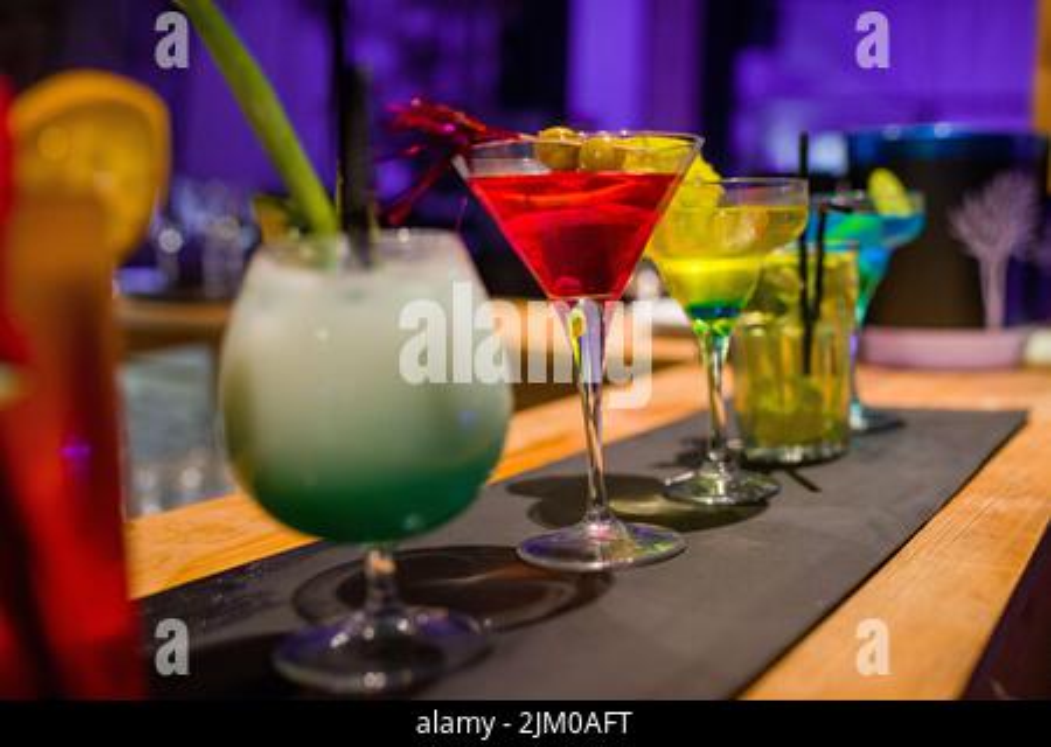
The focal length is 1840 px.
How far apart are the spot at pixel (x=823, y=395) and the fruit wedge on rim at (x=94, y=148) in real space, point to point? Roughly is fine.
Estimated: 61 centimetres.
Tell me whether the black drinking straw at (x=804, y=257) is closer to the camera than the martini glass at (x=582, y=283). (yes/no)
No.
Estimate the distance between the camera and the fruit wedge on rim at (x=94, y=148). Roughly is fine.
About 64 centimetres from the camera.
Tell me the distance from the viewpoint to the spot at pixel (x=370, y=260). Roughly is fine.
That's 71 centimetres.
